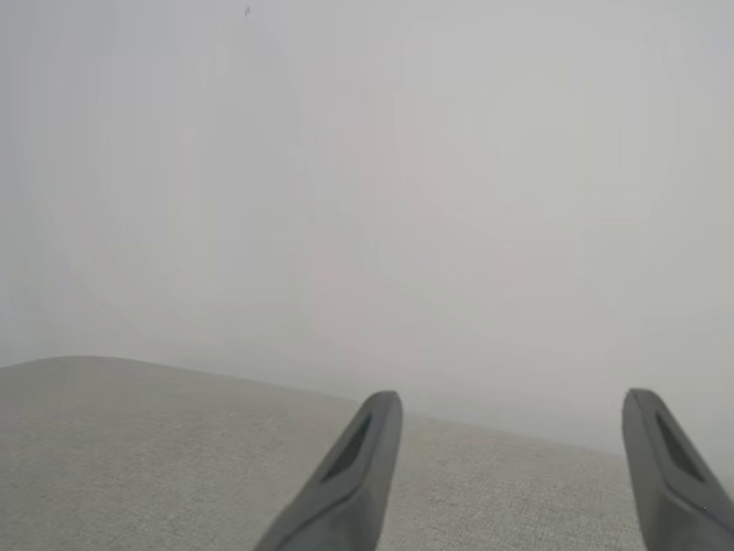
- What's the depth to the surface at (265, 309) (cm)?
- 69.2 cm
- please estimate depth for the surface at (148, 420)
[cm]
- 48.3 cm
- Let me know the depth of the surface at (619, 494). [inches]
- 12.9 in
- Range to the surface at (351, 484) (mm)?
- 85 mm
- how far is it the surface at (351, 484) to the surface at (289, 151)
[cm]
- 56.1 cm
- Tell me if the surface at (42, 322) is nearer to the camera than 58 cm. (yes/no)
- no
